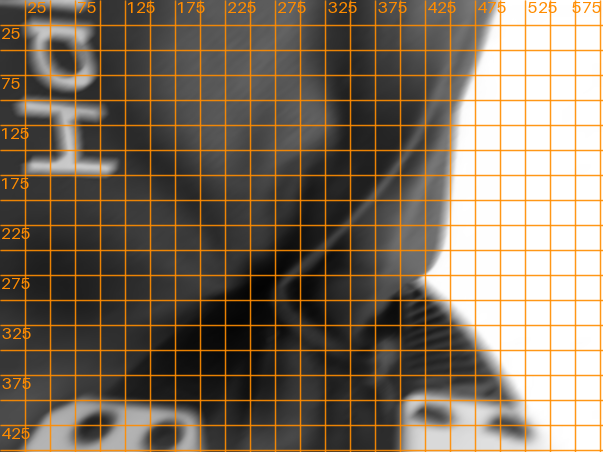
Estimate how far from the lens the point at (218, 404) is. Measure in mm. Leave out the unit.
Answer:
82
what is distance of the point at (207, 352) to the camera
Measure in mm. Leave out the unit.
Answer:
96
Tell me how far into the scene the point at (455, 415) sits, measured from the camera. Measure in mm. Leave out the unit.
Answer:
76
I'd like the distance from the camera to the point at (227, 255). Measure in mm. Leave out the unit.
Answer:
115
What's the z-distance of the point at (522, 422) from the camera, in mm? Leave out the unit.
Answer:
75
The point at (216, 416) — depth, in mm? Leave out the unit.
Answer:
80
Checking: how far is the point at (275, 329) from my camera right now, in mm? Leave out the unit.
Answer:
123
